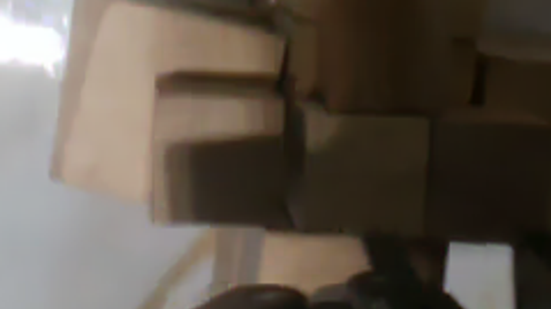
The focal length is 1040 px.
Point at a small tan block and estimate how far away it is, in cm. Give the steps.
Position in the image: (365, 157)
Edge pixels: (304, 168), (426, 171)
Size in the image = √((426 − 304)² + (171 − 168)²) = 122 px
True size ≈ 2.9 cm
Depth = focal length × true size ÷ size in the image = 1040 × 2.9 ÷ 122 = 24.7 cm
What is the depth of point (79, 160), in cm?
26.3
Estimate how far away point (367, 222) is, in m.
0.246
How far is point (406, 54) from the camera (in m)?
0.247
